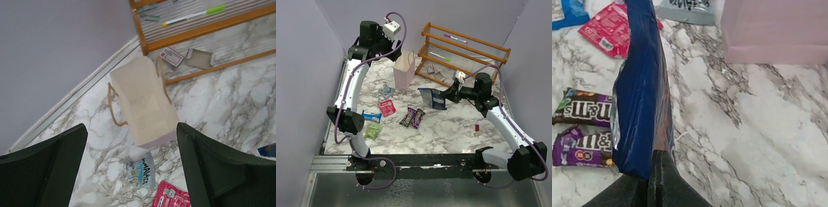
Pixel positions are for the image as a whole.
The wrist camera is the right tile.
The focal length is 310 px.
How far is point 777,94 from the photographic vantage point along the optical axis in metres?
0.448

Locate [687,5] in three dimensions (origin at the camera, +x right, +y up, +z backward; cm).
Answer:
(-0.4, 15.2, -49.4)

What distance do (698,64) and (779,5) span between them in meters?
0.145

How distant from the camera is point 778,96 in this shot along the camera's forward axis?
1.463 feet

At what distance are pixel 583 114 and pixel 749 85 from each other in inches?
9.09

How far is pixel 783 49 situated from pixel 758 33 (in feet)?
0.179

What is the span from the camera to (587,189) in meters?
0.364

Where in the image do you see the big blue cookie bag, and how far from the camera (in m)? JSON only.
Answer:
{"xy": [640, 84], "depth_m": 0.121}

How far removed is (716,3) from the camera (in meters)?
0.530

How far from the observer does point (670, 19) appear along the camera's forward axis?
506 mm

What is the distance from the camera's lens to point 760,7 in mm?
367

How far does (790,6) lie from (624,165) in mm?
324

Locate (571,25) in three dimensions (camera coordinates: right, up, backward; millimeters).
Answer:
(-187, 123, -485)

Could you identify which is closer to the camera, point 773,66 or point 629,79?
point 629,79

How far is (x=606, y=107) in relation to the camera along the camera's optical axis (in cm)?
38.3

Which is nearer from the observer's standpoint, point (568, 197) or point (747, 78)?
point (568, 197)

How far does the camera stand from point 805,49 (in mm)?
446

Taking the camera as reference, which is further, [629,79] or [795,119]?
[795,119]
